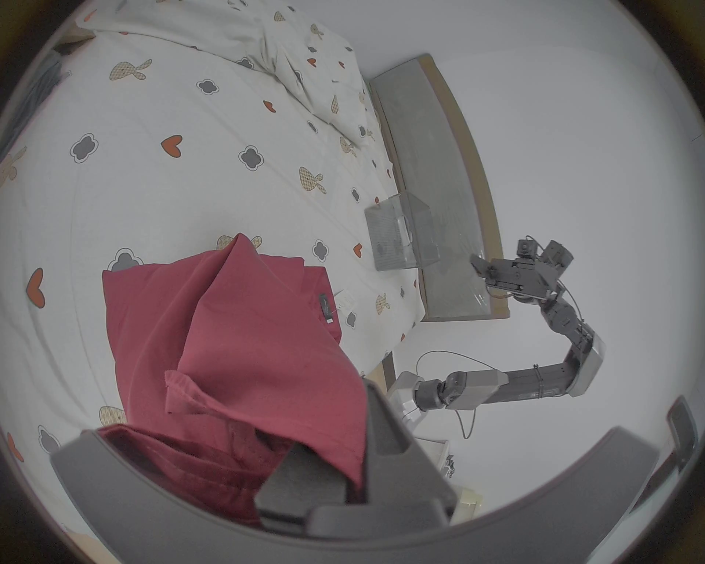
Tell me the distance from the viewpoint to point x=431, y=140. I'd estimate 74.8 cm.
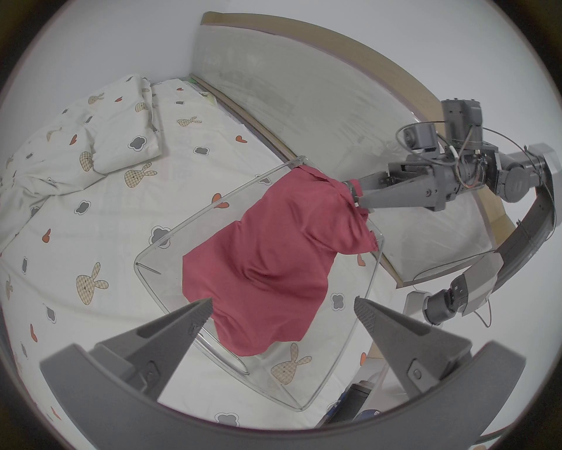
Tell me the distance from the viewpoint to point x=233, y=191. I'd estimate 36.0 cm.
